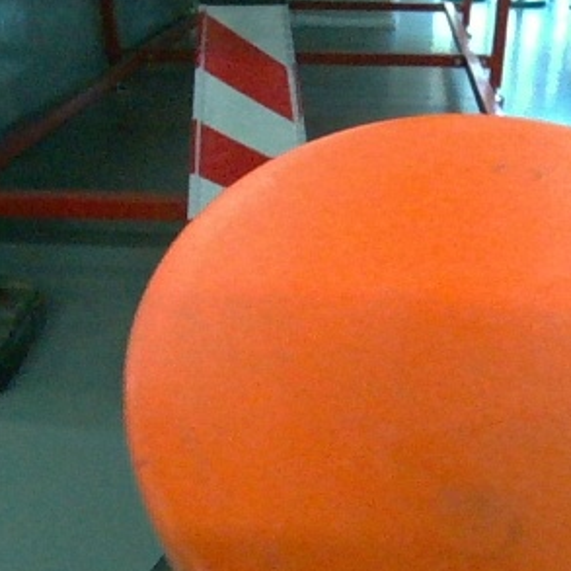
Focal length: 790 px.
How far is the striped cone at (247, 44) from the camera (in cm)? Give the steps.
True size: about 11.2 cm
Opposite edges: (199, 42), (290, 46)
Apparent size = sqrt((290 - 199)^2 + (46 - 42)^2) = 91 px
Distance = focal length * true size / apparent size = 790 * 11.2 / 91 = 97.2 cm
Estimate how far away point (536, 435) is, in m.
0.074
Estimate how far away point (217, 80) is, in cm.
96.9
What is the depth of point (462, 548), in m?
0.068
